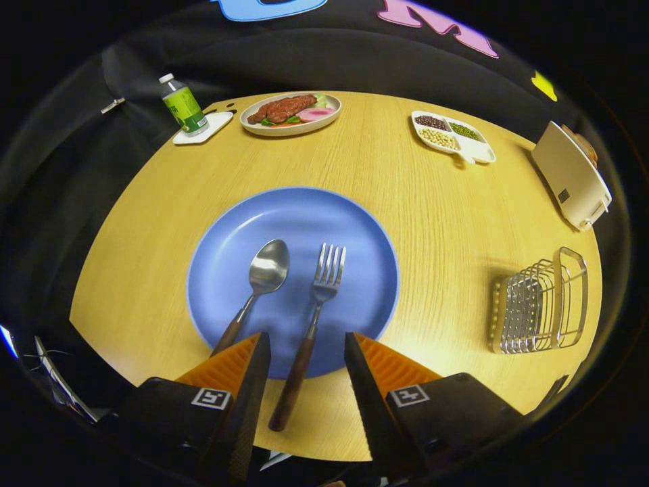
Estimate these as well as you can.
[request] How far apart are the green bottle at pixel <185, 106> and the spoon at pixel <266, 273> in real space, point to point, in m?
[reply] 0.450 m
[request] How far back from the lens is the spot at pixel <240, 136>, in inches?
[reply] 14.4 in
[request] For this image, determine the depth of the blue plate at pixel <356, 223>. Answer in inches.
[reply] 8.8 in
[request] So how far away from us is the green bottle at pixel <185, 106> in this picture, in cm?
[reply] 30.9 cm
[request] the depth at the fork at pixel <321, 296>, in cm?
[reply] 19.4 cm
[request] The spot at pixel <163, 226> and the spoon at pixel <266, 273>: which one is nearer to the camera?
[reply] the spoon at pixel <266, 273>
